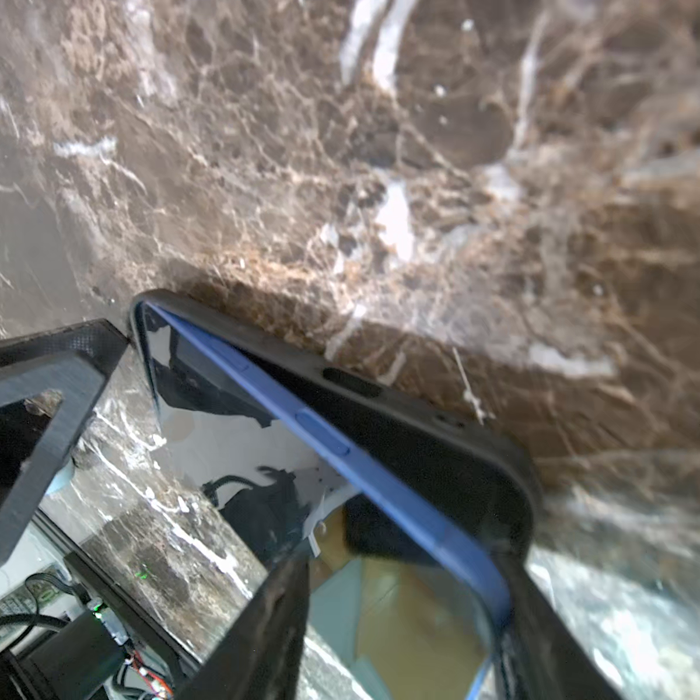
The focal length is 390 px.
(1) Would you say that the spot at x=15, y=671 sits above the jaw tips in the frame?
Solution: no
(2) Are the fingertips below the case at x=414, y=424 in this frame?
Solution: yes
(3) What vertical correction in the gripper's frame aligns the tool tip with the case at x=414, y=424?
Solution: 30 millimetres up
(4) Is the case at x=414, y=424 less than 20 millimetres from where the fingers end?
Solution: no
